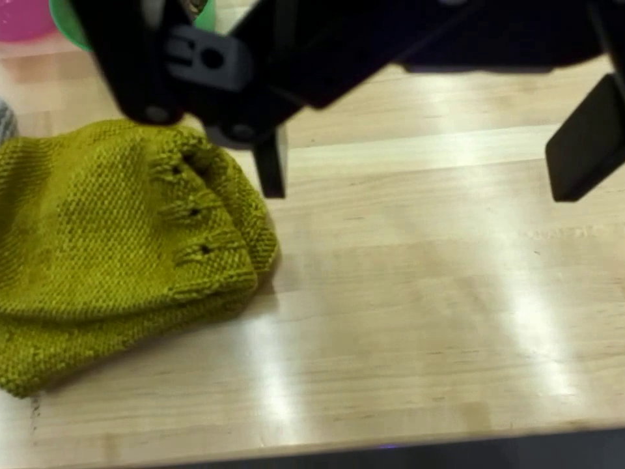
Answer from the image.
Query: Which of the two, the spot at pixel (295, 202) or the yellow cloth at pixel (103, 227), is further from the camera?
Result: The spot at pixel (295, 202)
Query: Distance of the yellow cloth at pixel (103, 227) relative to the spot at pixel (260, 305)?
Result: 93 mm
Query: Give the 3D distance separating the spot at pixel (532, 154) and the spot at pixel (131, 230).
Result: 237 mm
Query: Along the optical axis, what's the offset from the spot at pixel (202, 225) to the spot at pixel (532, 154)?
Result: 54 mm
